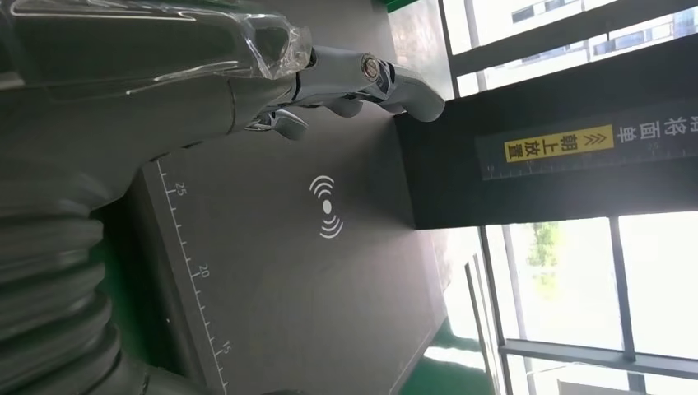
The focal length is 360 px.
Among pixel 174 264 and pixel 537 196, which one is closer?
pixel 174 264

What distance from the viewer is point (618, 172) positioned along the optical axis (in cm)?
32.7

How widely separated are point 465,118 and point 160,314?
0.34 meters

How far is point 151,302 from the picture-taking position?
19.5cm

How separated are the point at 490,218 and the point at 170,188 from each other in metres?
0.34

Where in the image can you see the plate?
[314, 272]

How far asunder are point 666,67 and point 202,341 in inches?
16.00

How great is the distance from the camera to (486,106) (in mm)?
378

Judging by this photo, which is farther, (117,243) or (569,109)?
(569,109)

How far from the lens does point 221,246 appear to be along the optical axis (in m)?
0.22

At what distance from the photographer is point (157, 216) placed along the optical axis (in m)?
0.19

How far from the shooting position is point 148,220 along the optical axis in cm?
18.4

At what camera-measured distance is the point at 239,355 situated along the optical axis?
0.22m

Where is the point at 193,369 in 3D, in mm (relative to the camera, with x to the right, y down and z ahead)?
(-88, 96, 200)

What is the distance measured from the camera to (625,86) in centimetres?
31.0

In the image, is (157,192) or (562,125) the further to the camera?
(562,125)

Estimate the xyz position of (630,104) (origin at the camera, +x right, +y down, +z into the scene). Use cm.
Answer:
(24.8, -8.4, 31.1)

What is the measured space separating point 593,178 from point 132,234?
383 mm
